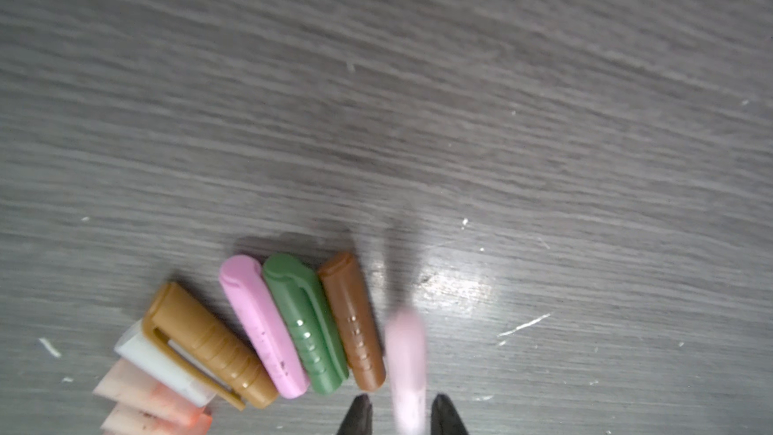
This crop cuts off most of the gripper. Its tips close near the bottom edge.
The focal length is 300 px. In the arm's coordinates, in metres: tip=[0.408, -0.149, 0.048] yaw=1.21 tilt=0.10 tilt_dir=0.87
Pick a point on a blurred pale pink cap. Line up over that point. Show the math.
Blurred pale pink cap: pixel (406, 359)
Spot straight below the gripper: (390, 347)
Error right in the picture ≈ 0.007 m
Error up in the picture ≈ -0.005 m
Picture right, in the arm's axes = (cos(yaw), sin(yaw)) = (cos(1.21), sin(1.21)) = (0.353, 0.936)
Picture up, in the arm's axes = (-sin(yaw), cos(yaw)) = (-0.936, 0.353)
Move = error right × picture right + error up × picture up = 0.007 × (0.353, 0.936) + (-0.005) × (-0.936, 0.353) = (0.007, 0.005) m
Target = tip + move = (0.408, -0.149) + (0.007, 0.005) = (0.415, -0.144) m
Length of the move = √(0.007² + 0.005²) = 0.009 m
Lined up before the move (within 0.02 m)? 0.009 < 0.02, so yes
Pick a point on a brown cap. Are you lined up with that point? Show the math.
Brown cap: pixel (351, 323)
Spot straight below the gripper: (390, 347)
Error right in the picture ≈ -0.013 m
Error up in the picture ≈ 0.018 m
Picture right, in the arm's axes = (cos(yaw), sin(yaw)) = (cos(1.21), sin(1.21)) = (0.353, 0.936)
Picture up, in the arm's axes = (-sin(yaw), cos(yaw)) = (-0.936, 0.353)
Move = error right × picture right + error up × picture up = -0.013 × (0.353, 0.936) + 0.018 × (-0.936, 0.353) = (-0.021, -0.006) m
Target = tip + move = (0.408, -0.149) + (-0.021, -0.006) = (0.387, -0.155) m
Length of the move = √((-0.021)² + (-0.006)²) = 0.022 m
Lined up (within 0.02 m)? 0.022 ≥ 0.02, so no
